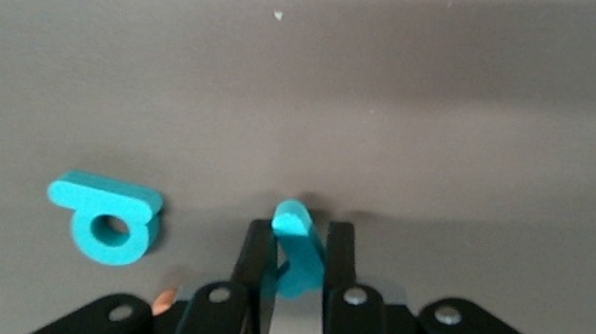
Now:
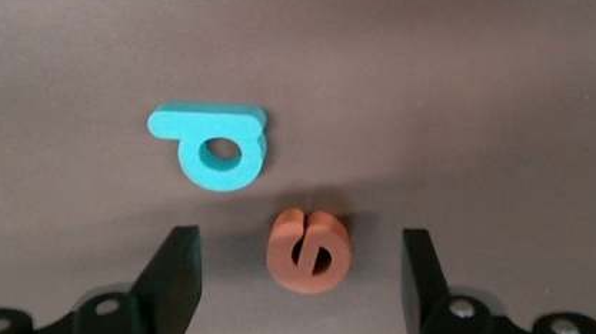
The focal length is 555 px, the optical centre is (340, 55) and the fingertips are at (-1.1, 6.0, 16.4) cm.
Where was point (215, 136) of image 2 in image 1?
[107, 213]
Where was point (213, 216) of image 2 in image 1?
[97, 284]
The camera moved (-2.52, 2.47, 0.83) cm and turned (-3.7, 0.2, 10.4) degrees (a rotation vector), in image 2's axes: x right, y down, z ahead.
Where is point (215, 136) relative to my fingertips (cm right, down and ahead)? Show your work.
In image 1: (107, 213)
Lens distortion: small
With the camera's turn undone = (107, 213) rotated by (3.7, -0.2, -10.4) degrees = (138, 214)
Disparity in y = 214 - 136 = 78 px
Pixels from centre = 214 - 55 = 159 px
Depth = (focal length * move down - pixels from centre * move ahead) / disparity = (555 * 2.47 - 159 * 0.83) / 78 = (1370.85 - 131.97) / 78 = 1238.88 / 78 = 15.9 cm
Right of the camera = (x - centre x) * depth / focal length = (215 - 340) * 15.9 / 555 = -3.6 cm
Down from the camera = (y - centre y) * depth / focal length = (136 - 55) * 15.9 / 555 = 2.3 cm
From the fingertips = (right, down, depth) - fingertips = (-3.6, 2.3, 15.9) - (-1.1, 6.0, 16.4) = (-2.5, -3.7, -0.5) cm
Between the fingers? no
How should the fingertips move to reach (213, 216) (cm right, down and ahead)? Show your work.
In image 1: (97, 284)
Lens distortion: small
With the camera's turn undone = (97, 284) rotated by (3.7, -0.2, -10.4) degrees = (142, 282)
Disparity in x = 142 - 213 = -71 px
Pixels from centre = 142 - 340 = -198 px
Depth = (focal length * move right - pixels from centre * move ahead) / disparity = (555 * (-2.52) - (-198) * 0.83) / (-71) = (-1398.6 - (-164.34)) / (-71) = -1234.26 / (-71) = 17.4 cm
Right of the camera = (x - centre x) * depth / focal length = (213 - 340) * 17.4 / 555 = -4.0 cm
Down from the camera = (y - centre y) * depth / focal length = (216 - 55) * 17.4 / 555 = 5.0 cm
From the fingertips = (right, down, depth) - fingertips = (-4.0, 5.0, 17.4) - (-1.1, 6.0, 16.4) = (-2.9, -1.0, 1.0) cm
Between the fingers? maybe
